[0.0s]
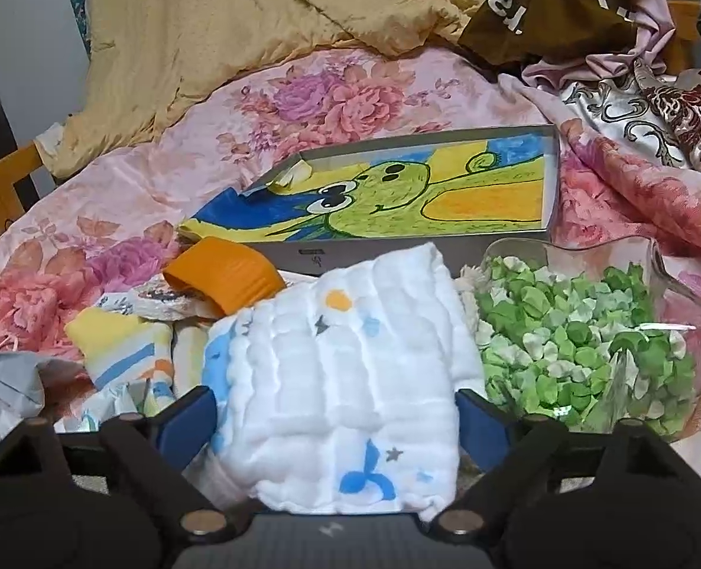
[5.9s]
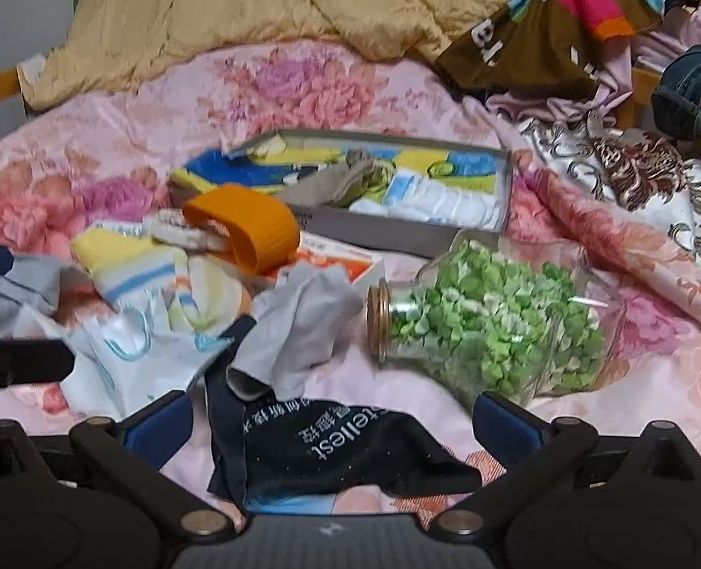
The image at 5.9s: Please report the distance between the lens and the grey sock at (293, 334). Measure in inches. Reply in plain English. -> It's about 9.4 inches away.
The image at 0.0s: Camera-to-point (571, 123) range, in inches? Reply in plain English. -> Estimated at 17.0 inches.
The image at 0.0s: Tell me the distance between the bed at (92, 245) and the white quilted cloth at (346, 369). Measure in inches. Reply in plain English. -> Approximately 17.7 inches.
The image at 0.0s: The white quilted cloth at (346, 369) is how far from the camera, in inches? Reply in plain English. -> Maybe 5.8 inches.
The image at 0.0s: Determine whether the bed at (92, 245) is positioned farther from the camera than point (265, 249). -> Yep
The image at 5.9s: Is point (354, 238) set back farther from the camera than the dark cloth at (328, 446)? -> Yep
